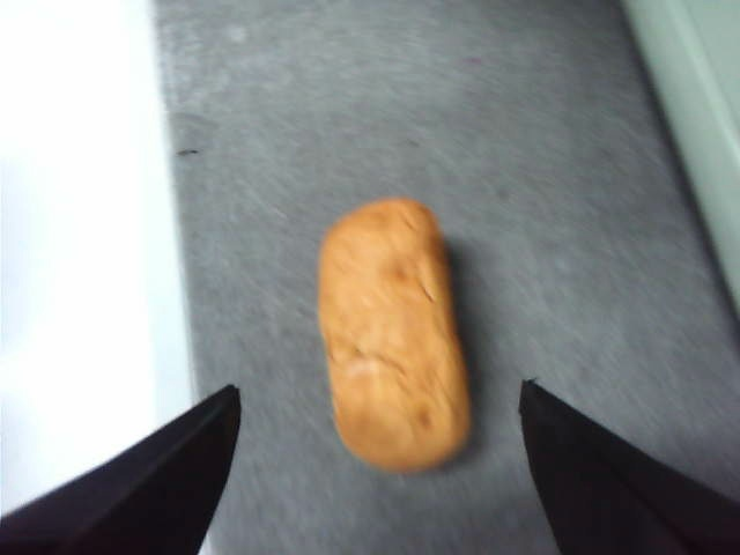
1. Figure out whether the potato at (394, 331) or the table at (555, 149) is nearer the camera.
The potato.
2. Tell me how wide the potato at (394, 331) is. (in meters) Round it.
~0.04 m.
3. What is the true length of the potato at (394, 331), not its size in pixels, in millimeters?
~94 mm.
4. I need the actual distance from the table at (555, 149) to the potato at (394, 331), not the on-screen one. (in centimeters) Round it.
~13 cm.
